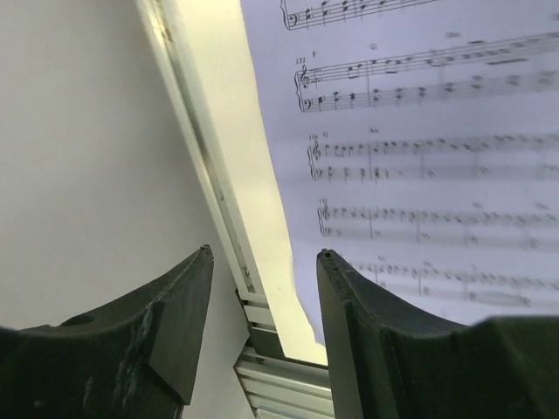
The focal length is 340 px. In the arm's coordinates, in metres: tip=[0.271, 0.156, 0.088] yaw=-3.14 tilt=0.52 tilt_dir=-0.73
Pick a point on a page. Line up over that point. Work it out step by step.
Page: at (419, 157)
Going straight down, the gripper lands at: (324, 181)
Error right in the image ≈ 0.053 m
Error up in the image ≈ 0.024 m
Image right, in the arm's axes = (cos(yaw), sin(yaw)) = (cos(-3.14), sin(-3.14)) = (-1.000, -0.002)
Image up, in the arm's axes = (-sin(yaw), cos(yaw)) = (0.002, -1.000)
Move = error right × image right + error up × image up = 0.053 × (-1.000, -0.002) + 0.024 × (0.002, -1.000) = (-0.053, -0.024) m
Target = tip + move = (0.271, 0.156) + (-0.053, -0.024) = (0.218, 0.132) m
Length of the move = √((-0.053)² + (-0.024)²) = 0.058 m
Lined up before the move (within 0.02 m)? 0.058 ≥ 0.02, so no
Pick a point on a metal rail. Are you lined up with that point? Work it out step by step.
Metal rail: at (254, 298)
Going straight down, the gripper lands at: (324, 181)
Error right in the image ≈ -0.065 m
Error up in the image ≈ -0.143 m
Image right, in the arm's axes = (cos(yaw), sin(yaw)) = (cos(-3.14), sin(-3.14)) = (-1.000, -0.002)
Image up, in the arm's axes = (-sin(yaw), cos(yaw)) = (0.002, -1.000)
Move = error right × image right + error up × image up = -0.065 × (-1.000, -0.002) + (-0.143) × (0.002, -1.000) = (0.065, 0.143) m
Target = tip + move = (0.271, 0.156) + (0.065, 0.143) = (0.336, 0.299) m
Length of the move = √(0.065² + 0.143²) = 0.157 m
Lined up (within 0.02 m)? 0.157 ≥ 0.02, so no
